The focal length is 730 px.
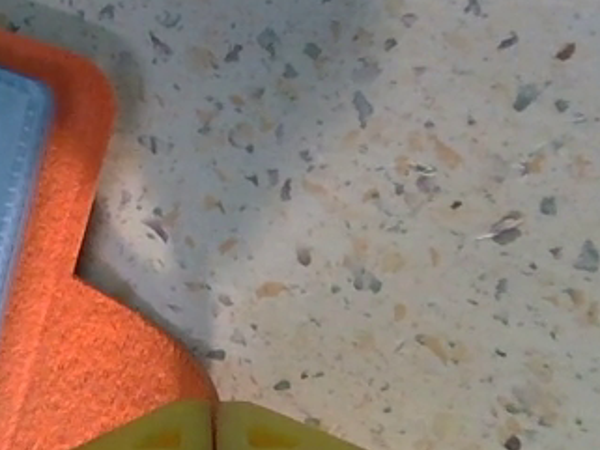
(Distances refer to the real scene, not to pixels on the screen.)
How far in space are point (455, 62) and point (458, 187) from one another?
16 millimetres

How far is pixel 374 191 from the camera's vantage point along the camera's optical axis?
97 mm

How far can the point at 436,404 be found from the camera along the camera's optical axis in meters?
0.100

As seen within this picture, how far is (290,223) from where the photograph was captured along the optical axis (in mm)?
99

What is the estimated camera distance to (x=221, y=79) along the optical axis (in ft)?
0.321

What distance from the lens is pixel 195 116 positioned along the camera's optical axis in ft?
0.325

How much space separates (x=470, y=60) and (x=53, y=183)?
0.058 metres

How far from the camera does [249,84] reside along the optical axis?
0.319ft

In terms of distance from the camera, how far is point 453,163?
0.095 m

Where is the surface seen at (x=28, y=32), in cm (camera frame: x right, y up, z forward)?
(-3.9, 2.8, 10.1)

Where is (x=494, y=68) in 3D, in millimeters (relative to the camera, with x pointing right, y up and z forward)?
(24, 19, 92)

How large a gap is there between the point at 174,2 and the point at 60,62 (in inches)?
0.72

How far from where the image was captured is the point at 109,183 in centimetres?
10.3

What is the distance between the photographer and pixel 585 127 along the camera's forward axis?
0.301 feet

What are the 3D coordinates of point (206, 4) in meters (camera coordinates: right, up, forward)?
(-0.013, 0.030, 0.096)
